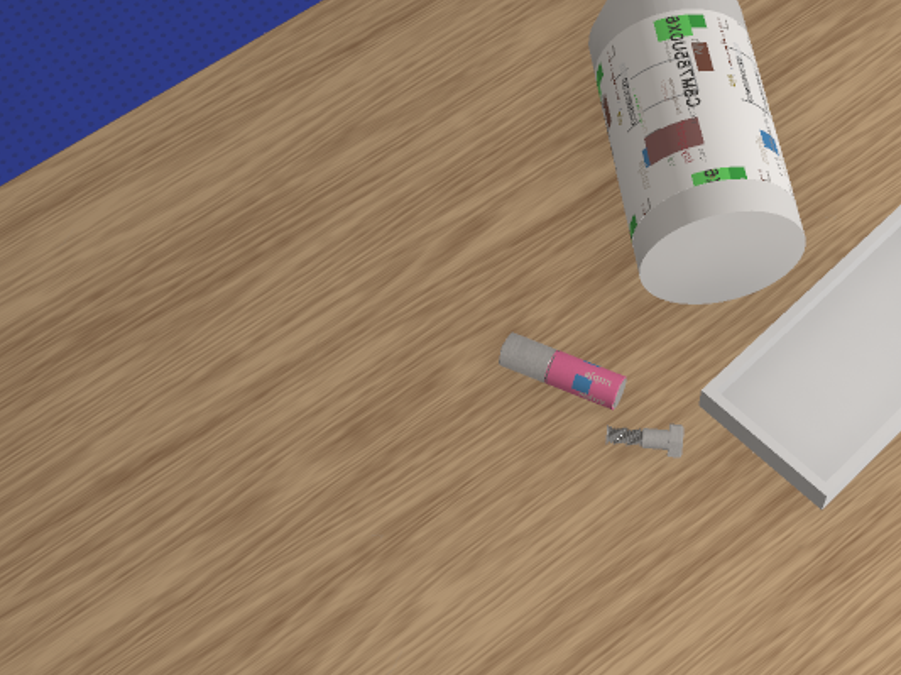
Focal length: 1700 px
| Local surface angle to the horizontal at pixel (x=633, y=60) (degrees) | 40 |
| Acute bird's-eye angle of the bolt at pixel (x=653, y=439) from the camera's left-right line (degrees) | 7 |
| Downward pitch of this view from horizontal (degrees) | 60 |
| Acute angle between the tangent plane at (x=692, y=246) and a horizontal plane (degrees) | 90 |
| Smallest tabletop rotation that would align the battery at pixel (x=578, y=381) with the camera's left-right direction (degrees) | 26 |
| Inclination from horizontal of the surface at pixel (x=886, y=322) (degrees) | 0 |
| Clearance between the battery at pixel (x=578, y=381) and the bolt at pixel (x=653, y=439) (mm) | 8 |
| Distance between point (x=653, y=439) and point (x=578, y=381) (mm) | 37 |
